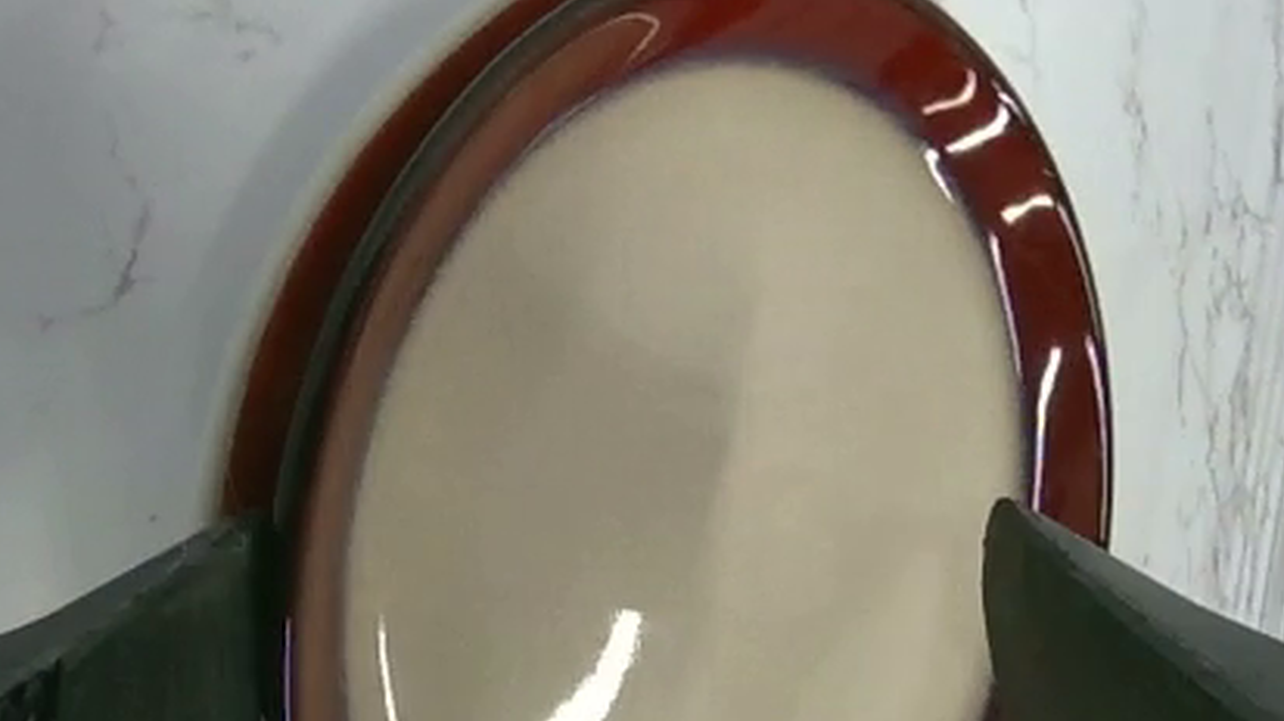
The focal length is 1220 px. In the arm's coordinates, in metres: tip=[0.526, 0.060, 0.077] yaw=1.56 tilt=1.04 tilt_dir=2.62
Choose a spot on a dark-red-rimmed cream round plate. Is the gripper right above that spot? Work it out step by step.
Dark-red-rimmed cream round plate: pixel (701, 324)
Where the gripper would land: (434, 507)
Offset right in the image ≈ 0.055 m
Offset up in the image ≈ 0.029 m
Image right, in the arm's axes = (cos(yaw), sin(yaw)) = (cos(1.56), sin(1.56)) = (0.011, 1.000)
Image up, in the arm's axes = (-sin(yaw), cos(yaw)) = (-1.000, 0.011)
Move = offset right × image right + offset up × image up = 0.055 × (0.011, 1.000) + 0.029 × (-1.000, 0.011) = (-0.028, 0.055) m
Goal = tip + move = (0.526, 0.060) + (-0.028, 0.055) = (0.498, 0.115) m
Distance to move = √((-0.028)² + 0.055²) = 0.062 m
Lined up (within 0.02 m)? 0.062 ≥ 0.02, so no
